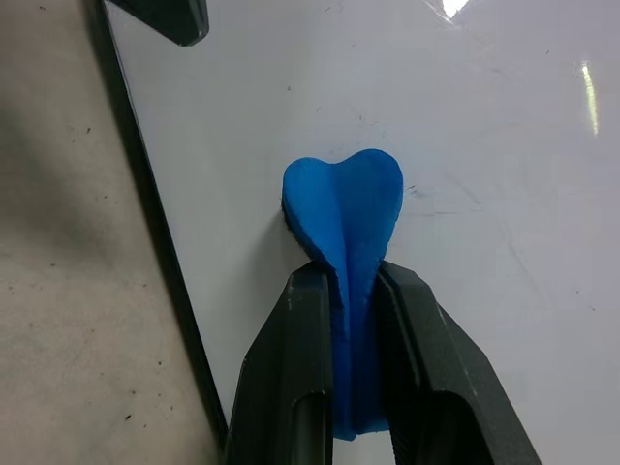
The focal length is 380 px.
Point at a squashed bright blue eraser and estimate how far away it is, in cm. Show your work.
Location: (341, 207)
Endpoints: (342, 161), (342, 438)
Apparent size = 438 - 161 = 277 px
True size ~ 7.0 cm
Distance = focal length * true size / apparent size = 380 * 7.0 / 277 = 9.6 cm
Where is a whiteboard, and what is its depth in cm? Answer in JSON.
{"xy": [489, 96], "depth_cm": 11.9}
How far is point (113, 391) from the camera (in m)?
0.109
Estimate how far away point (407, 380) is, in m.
0.064
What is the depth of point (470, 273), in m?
0.116
